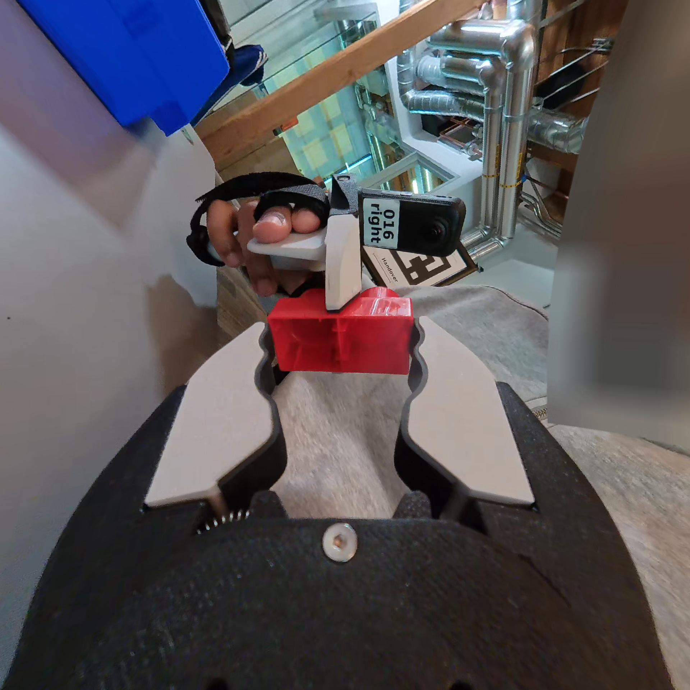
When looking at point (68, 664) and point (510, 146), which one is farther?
point (510, 146)

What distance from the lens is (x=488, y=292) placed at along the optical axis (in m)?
0.336

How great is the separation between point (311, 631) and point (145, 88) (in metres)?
0.339

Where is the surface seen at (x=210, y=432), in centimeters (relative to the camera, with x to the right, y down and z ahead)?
(-3.5, 2.2, 7.4)

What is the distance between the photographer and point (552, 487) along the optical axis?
0.204 feet

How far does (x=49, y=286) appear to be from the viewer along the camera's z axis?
11.7cm

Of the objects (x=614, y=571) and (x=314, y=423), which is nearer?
(x=614, y=571)

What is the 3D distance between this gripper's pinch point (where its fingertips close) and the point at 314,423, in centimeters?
15.2

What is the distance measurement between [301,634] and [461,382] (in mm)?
72

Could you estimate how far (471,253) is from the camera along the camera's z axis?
3019mm

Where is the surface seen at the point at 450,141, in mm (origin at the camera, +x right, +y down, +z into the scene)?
(1226, -2370, 3364)

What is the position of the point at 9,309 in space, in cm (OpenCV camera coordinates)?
(-11.6, -1.2, 10.0)

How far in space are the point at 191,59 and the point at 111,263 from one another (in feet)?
0.599

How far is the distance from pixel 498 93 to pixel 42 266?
3079 mm

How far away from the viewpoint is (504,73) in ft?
6.881

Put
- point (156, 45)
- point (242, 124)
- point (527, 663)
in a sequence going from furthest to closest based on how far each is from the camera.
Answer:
point (242, 124), point (156, 45), point (527, 663)

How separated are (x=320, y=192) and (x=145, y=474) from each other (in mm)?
157

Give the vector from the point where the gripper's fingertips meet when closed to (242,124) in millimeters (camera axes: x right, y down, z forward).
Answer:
(-808, -1724, 2131)

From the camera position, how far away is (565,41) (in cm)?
249.1

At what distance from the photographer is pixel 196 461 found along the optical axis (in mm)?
68

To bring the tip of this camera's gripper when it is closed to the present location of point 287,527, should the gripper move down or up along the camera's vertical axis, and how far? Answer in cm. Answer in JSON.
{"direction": "down", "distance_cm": 4.2}

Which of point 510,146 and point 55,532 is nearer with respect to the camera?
point 55,532

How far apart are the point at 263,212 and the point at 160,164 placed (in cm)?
19.5

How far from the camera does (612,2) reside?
82.80 inches

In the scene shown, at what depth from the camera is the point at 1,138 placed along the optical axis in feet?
0.423

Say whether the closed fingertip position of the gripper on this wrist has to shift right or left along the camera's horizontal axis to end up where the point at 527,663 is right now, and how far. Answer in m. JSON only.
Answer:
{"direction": "right", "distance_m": 0.025}

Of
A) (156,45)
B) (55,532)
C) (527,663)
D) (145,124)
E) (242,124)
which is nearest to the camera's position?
(527,663)
